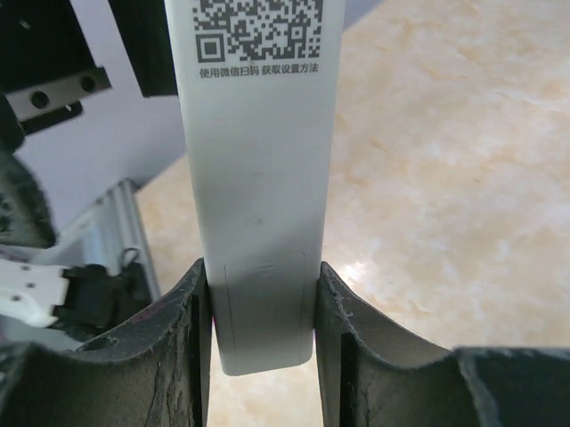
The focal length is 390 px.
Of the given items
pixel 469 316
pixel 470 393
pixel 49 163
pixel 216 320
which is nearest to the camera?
pixel 470 393

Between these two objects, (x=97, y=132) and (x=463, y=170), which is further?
(x=97, y=132)

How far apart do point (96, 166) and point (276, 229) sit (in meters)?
0.716

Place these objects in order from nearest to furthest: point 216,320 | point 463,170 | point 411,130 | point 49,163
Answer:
point 216,320
point 463,170
point 411,130
point 49,163

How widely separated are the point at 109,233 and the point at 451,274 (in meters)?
0.582

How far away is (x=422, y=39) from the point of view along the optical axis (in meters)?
0.584

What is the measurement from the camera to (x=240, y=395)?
46.3cm

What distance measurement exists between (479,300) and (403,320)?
3.16 inches

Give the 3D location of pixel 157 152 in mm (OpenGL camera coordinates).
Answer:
(-251, 120, -753)

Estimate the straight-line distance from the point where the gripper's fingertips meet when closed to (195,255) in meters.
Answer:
0.466

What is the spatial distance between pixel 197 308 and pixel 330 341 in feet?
0.114

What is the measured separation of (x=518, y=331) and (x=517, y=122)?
0.810ft

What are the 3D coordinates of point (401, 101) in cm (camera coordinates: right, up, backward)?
(16.5, 15.9, -55.1)

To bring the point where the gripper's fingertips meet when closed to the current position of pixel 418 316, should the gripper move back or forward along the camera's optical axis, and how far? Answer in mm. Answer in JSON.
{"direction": "forward", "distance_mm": 267}

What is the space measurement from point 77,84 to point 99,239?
2.069ft

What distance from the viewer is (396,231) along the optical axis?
46.9cm

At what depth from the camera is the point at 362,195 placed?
512mm

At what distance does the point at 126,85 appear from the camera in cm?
63.5

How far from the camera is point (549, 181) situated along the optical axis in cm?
41.7

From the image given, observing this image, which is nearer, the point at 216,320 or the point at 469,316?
the point at 216,320

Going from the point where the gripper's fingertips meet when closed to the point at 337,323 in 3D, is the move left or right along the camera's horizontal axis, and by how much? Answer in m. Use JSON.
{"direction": "right", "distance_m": 0.019}

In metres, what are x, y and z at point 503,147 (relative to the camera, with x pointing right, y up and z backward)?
(0.258, 0.078, -0.456)

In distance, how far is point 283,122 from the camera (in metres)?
0.088

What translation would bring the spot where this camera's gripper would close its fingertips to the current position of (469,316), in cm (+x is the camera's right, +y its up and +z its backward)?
(19.6, -8.4, -24.5)

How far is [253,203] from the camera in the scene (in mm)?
100

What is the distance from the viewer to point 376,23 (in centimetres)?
64.4

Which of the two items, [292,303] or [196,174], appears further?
[292,303]
